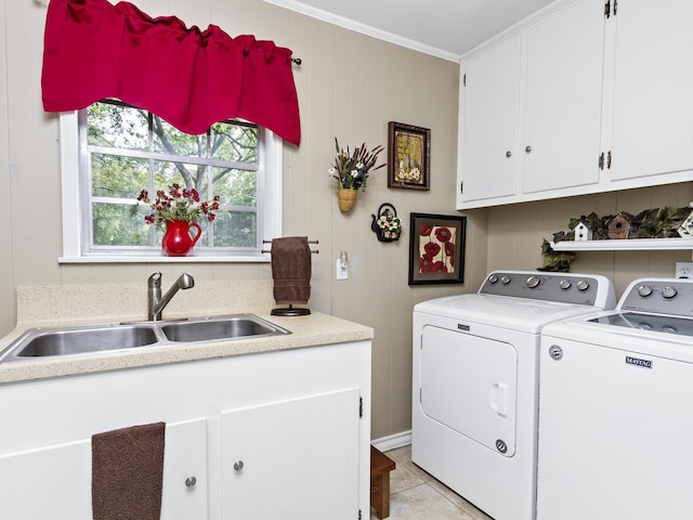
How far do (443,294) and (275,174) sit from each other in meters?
1.37

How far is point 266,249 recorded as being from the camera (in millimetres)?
2070

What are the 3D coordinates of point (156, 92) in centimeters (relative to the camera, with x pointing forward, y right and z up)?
(170, -83, 73)

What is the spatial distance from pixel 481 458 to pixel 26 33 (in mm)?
2635

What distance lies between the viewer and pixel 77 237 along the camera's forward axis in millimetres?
1631

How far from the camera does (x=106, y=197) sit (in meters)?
1.78

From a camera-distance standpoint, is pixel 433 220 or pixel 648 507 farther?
pixel 433 220

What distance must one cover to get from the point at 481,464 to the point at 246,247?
1571mm

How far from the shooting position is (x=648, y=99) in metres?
1.65

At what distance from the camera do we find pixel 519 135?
2213 millimetres

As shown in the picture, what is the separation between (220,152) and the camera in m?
2.03

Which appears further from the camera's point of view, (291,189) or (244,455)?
(291,189)

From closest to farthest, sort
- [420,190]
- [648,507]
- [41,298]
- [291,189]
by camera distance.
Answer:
[648,507]
[41,298]
[291,189]
[420,190]

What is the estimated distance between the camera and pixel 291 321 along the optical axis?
5.51 ft

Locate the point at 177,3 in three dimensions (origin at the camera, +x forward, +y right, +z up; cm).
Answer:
(178, -78, 117)

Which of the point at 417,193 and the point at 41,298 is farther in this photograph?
the point at 417,193

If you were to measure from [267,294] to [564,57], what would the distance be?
192cm

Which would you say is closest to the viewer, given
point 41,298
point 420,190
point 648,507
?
point 648,507

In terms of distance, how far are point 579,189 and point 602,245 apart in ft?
0.98

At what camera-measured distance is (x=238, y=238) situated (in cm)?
207

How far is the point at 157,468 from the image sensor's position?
116 centimetres

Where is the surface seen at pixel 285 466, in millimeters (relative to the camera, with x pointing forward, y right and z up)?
(1360, -214, -720)

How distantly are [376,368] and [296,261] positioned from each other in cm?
98
